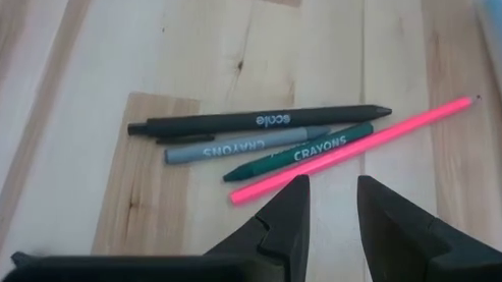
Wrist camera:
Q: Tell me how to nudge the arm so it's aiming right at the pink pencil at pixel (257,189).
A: Left by 0.034 m, down by 0.032 m.
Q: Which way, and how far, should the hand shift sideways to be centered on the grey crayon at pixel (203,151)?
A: Left by 0.062 m.
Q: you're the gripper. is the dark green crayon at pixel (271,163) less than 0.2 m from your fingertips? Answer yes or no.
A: Yes.
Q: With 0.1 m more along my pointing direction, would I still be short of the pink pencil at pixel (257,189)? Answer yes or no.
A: No.
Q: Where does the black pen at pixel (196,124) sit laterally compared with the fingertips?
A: Left by 0.066 m.
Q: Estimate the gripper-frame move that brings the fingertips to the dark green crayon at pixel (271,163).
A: Left by 0.027 m, down by 0.022 m, forward by 0.064 m.
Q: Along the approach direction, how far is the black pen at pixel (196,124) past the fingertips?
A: 0.067 m.
